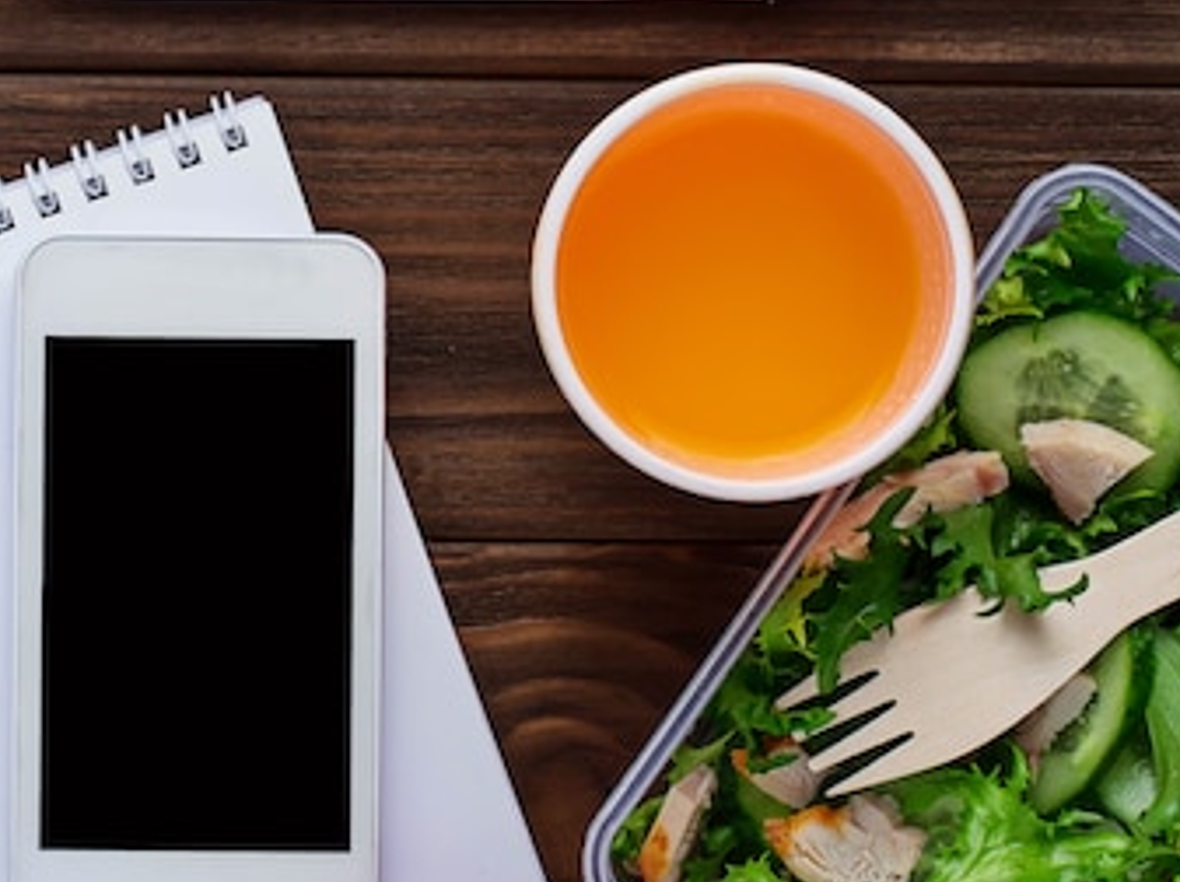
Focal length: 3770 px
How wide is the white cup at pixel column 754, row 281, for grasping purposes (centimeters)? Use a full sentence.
The physical width of the white cup at pixel column 754, row 281 comes out to 7.3 centimeters.

